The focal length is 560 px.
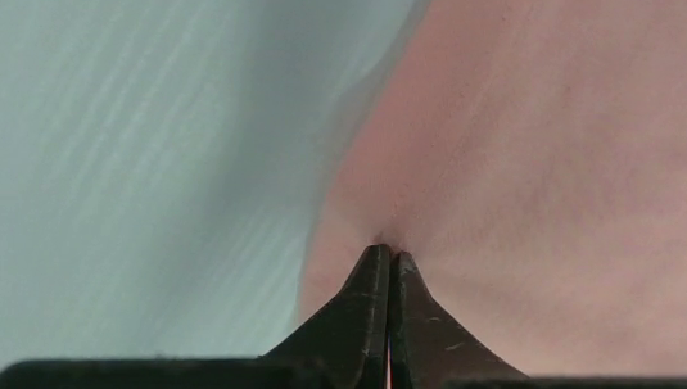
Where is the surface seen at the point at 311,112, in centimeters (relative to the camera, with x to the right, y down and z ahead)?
(-0.8, -2.2, 15.2)

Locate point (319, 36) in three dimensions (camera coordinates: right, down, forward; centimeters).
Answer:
(-0.6, -4.1, 14.6)

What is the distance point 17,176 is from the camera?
155 mm

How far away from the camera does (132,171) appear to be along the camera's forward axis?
156 millimetres

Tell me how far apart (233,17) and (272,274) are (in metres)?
0.073

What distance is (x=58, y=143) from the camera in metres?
0.153

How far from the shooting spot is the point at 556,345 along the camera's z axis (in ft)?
0.569

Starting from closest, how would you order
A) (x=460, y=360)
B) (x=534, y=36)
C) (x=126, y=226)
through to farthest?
(x=460, y=360) → (x=534, y=36) → (x=126, y=226)

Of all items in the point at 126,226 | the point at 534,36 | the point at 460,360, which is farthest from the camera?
the point at 126,226

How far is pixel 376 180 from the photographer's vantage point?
157 mm

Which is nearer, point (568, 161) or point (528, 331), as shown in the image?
point (568, 161)

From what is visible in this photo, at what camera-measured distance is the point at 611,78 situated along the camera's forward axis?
14.4 centimetres

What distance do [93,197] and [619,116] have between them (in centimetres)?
14.7

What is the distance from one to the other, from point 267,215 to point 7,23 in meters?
0.080

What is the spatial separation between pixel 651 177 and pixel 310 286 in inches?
4.15

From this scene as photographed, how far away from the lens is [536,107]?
0.145 metres

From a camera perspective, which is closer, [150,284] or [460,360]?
[460,360]

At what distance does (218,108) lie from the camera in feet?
0.496

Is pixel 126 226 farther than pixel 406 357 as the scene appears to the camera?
Yes

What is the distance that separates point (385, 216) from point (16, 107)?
101mm

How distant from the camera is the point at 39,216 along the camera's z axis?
0.159 metres

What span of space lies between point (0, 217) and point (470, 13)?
0.456 feet

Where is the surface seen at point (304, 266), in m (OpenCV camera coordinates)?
(-0.011, 0.021, 0.166)
